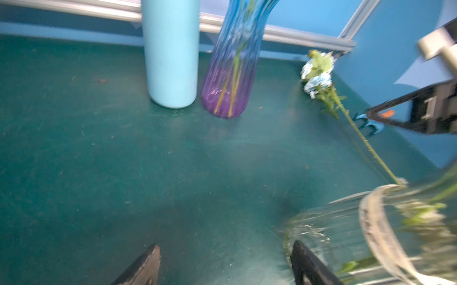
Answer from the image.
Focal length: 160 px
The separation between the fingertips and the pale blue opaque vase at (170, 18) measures 0.256 m.
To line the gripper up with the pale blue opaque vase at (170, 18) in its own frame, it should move 0.073 m to the left and 0.141 m up.
